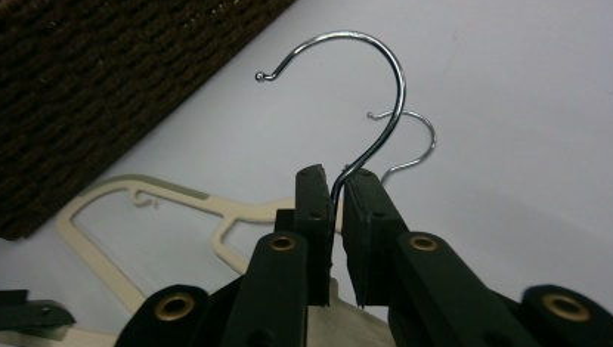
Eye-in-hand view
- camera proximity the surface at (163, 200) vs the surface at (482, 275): the surface at (482, 275)
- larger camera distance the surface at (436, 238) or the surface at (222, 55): the surface at (222, 55)
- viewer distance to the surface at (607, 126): 0.186 m
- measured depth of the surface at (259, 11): 0.301 m
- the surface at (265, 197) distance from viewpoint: 0.219 m
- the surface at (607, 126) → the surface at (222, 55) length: 0.286 m
